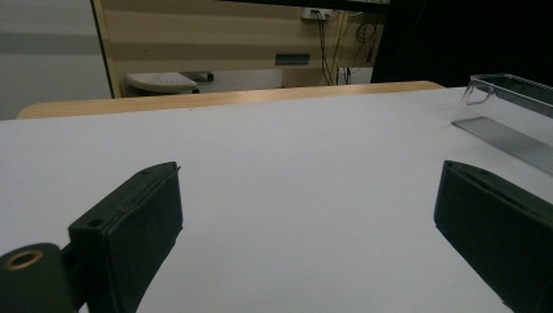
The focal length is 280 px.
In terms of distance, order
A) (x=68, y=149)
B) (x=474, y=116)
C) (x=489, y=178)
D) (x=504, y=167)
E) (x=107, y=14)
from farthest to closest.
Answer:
(x=107, y=14) → (x=474, y=116) → (x=504, y=167) → (x=68, y=149) → (x=489, y=178)

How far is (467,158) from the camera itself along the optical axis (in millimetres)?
346

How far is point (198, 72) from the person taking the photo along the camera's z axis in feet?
4.622

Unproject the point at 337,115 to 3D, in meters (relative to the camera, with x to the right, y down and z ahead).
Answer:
(0.087, -0.059, 0.411)

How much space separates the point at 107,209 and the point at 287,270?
147 mm

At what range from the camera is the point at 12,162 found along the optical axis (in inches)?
9.75

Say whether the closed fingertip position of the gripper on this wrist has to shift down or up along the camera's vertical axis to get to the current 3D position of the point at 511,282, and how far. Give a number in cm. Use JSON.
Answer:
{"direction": "down", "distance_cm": 2.4}

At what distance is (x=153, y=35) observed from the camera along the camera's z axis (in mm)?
1223

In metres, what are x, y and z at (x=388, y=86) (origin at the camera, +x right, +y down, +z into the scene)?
(0.240, -0.151, 0.611)

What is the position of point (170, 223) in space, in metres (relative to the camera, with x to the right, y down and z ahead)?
(-0.032, 0.020, 0.085)

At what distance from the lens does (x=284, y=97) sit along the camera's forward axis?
0.501m

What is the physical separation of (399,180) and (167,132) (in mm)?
257

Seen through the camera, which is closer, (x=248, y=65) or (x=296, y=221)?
(x=296, y=221)

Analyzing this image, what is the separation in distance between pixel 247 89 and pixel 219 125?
1839 mm

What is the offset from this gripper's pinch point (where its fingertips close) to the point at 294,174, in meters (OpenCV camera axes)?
(0.007, 0.010, 0.168)

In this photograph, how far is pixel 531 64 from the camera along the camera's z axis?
3.351 feet

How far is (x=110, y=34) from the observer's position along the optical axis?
1.157 m

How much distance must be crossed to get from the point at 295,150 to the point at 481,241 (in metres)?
0.244

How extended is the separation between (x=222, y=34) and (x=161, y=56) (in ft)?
0.987

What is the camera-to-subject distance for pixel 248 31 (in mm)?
1381

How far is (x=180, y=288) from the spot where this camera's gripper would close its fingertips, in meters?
0.115

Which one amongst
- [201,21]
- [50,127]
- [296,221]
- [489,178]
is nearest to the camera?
[489,178]

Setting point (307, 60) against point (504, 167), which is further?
point (307, 60)

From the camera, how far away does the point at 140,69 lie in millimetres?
1283

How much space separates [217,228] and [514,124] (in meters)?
0.390

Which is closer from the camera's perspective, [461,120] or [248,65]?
[461,120]

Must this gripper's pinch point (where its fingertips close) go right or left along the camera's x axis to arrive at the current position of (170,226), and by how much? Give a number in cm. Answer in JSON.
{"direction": "left", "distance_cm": 4.2}
